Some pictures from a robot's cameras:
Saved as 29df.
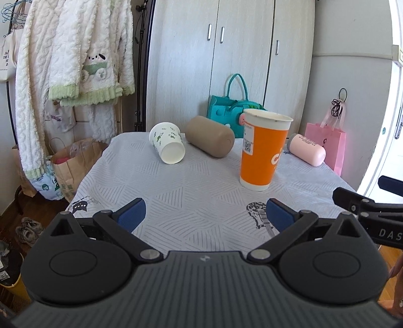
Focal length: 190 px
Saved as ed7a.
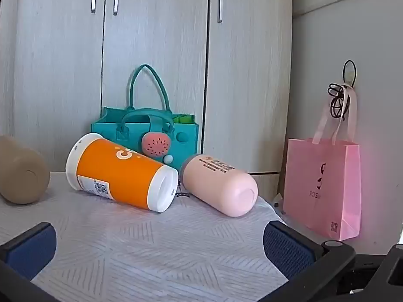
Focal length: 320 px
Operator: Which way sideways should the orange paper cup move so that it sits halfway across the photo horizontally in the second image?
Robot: Right.
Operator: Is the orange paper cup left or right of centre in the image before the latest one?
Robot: Right.
